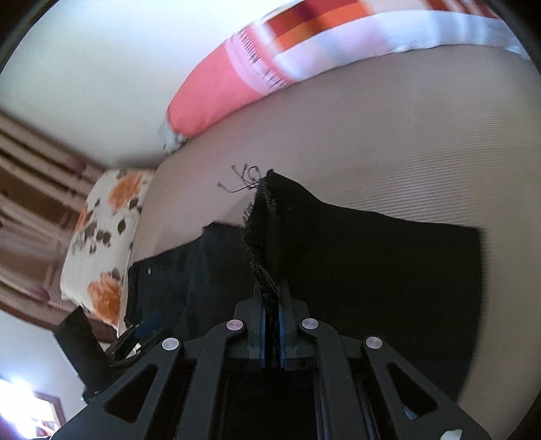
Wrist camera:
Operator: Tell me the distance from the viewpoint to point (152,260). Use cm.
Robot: 38 cm
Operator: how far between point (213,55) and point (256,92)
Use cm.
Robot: 14 cm
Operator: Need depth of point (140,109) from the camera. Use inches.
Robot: 20 in
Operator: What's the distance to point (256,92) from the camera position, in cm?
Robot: 36 cm
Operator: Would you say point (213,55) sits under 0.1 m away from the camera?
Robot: No
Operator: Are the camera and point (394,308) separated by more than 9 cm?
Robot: Yes
